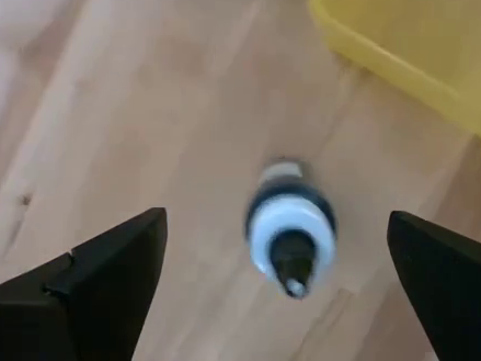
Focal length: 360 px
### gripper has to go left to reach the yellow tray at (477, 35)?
No

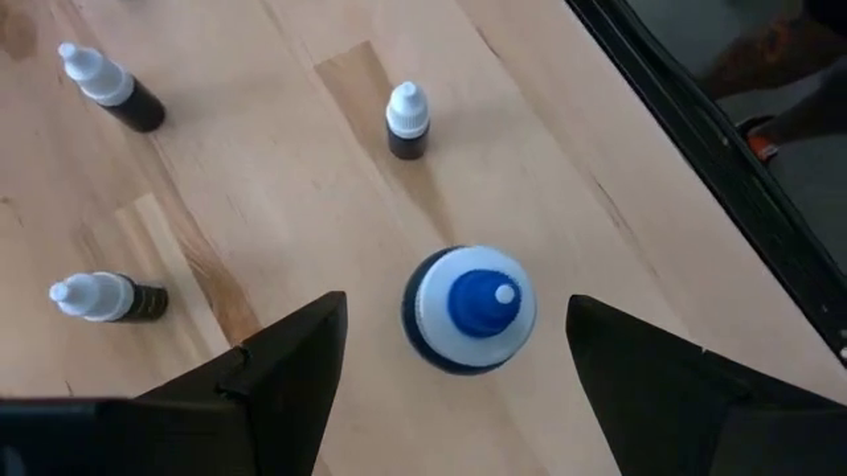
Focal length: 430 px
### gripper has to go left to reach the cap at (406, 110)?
Yes

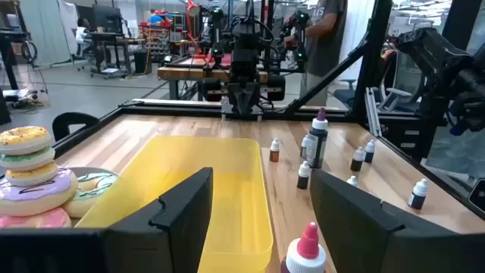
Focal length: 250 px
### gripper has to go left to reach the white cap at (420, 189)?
No

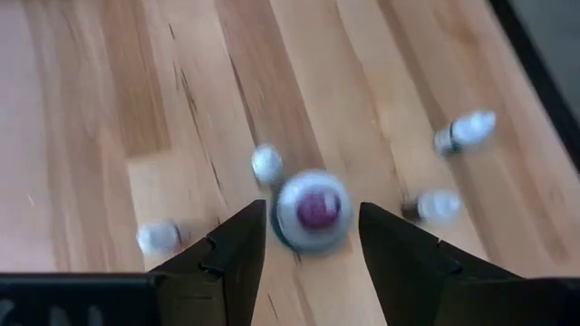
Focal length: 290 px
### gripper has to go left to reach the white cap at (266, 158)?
Yes

